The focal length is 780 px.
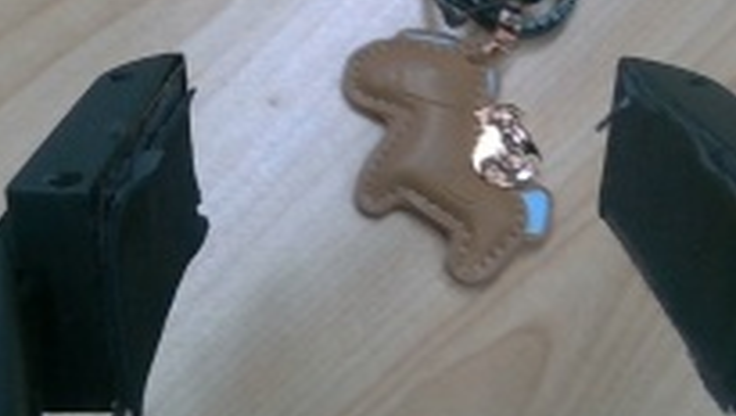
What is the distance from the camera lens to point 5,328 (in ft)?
0.216

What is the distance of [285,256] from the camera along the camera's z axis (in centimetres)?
16.5

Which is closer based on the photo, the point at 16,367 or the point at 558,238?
the point at 16,367

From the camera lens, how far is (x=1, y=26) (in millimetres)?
172

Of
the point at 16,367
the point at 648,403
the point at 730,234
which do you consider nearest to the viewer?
the point at 16,367

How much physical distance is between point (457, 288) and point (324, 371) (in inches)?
1.27

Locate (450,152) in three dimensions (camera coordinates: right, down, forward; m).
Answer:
(0.018, -0.012, 0.167)

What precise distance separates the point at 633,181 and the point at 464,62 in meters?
0.076

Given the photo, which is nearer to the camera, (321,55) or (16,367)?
(16,367)

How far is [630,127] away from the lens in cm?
10.6

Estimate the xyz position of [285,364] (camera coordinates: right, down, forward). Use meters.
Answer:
(-0.017, 0.031, 0.160)

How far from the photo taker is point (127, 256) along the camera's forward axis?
8.2cm

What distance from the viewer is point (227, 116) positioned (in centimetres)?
17.1

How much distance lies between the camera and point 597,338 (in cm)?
16.6

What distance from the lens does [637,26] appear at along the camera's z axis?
0.606ft

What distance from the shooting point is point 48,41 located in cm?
17.2

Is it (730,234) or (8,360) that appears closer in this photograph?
(8,360)

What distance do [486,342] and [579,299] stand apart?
0.073 ft

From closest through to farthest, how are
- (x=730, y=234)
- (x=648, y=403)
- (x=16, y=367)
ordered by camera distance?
1. (x=16, y=367)
2. (x=730, y=234)
3. (x=648, y=403)

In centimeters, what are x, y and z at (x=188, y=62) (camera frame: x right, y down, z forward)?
(-4.1, -3.3, 17.4)

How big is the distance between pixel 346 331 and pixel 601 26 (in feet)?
0.307

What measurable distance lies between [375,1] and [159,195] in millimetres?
104

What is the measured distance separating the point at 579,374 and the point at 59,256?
0.118m
